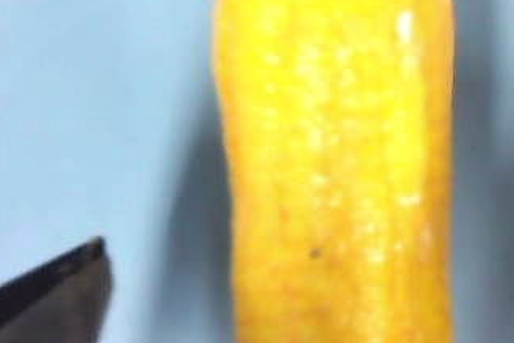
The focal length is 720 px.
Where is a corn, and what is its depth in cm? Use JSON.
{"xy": [335, 170], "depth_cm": 11.1}
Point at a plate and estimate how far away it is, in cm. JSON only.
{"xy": [24, 24], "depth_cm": 15.4}
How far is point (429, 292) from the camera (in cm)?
11.2
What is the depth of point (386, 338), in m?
0.111
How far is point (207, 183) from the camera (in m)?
0.149
